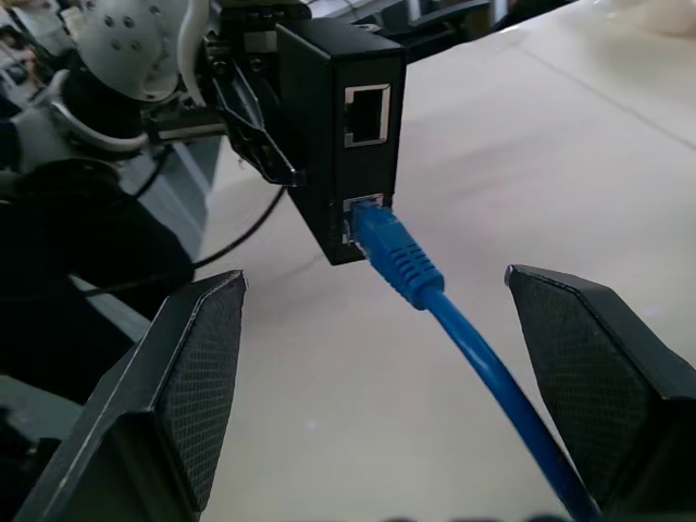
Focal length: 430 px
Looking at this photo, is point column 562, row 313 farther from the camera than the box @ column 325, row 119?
No

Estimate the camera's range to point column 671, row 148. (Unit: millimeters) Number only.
298

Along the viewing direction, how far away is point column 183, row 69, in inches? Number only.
6.8

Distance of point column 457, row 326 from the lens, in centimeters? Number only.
9.2

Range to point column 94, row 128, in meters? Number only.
0.263

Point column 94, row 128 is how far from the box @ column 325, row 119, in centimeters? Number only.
21.1

